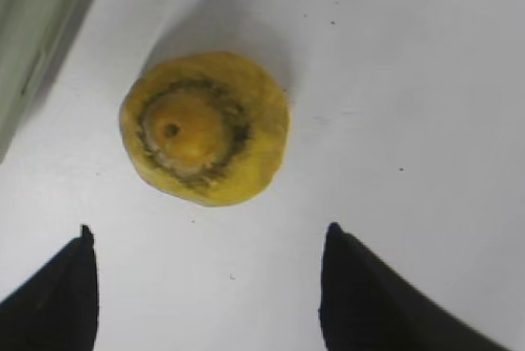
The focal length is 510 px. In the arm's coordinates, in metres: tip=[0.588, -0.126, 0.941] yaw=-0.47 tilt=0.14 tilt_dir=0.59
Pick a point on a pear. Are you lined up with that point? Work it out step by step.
Pear: pixel (205, 128)
Where the gripper would land: (192, 172)
Gap right in the image ≈ 0.005 m
Gap up in the image ≈ 0.017 m
Image right, in the arm's axes = (cos(yaw), sin(yaw)) = (cos(-0.47), sin(-0.47)) = (0.892, -0.453)
Image up, in the arm's axes = (-sin(yaw), cos(yaw)) = (0.453, 0.892)
Move = gap right × image right + gap up × image up = 0.005 × (0.892, -0.453) + 0.017 × (0.453, 0.892) = (0.012, 0.013) m
Target = tip + move = (0.588, -0.126) + (0.012, 0.013) = (0.600, -0.113) m
Length of the move = √(0.012² + 0.013²) = 0.018 m
Lined up (within 0.02 m)? 0.018 < 0.02, so yes
